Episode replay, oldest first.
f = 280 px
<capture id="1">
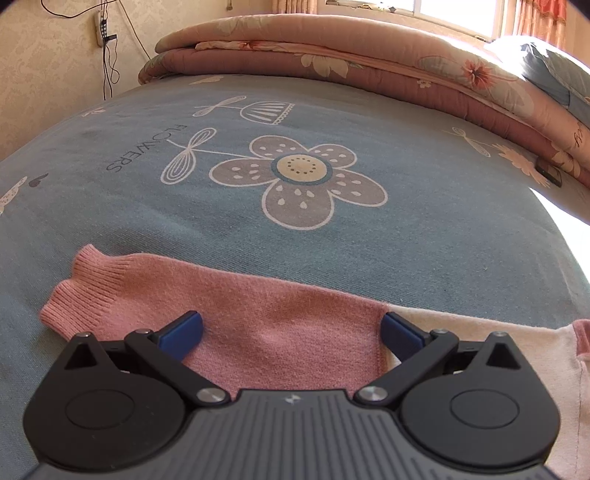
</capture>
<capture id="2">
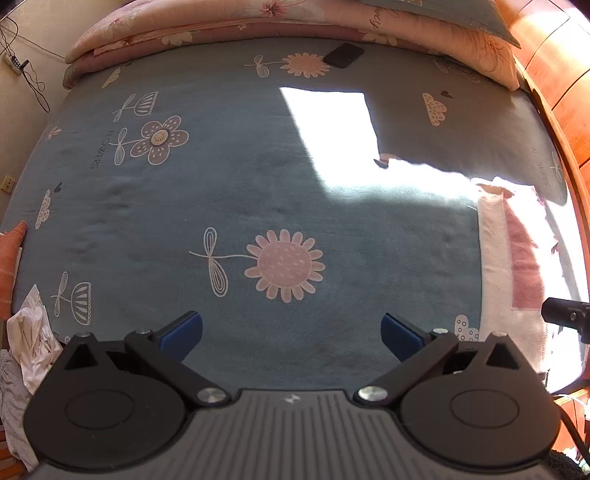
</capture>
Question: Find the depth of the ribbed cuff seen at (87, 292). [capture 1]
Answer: Approximately 15.0 centimeters.

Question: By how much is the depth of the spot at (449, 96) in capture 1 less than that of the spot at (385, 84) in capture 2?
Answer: 13.6 centimeters.

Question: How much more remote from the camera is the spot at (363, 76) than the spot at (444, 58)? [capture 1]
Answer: Approximately 13.2 centimeters.

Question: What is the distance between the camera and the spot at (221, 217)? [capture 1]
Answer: Approximately 21.8 centimeters.

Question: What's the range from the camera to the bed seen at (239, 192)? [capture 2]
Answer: Approximately 55.9 centimeters.

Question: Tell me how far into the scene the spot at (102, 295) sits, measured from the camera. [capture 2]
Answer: Approximately 50.2 centimeters.

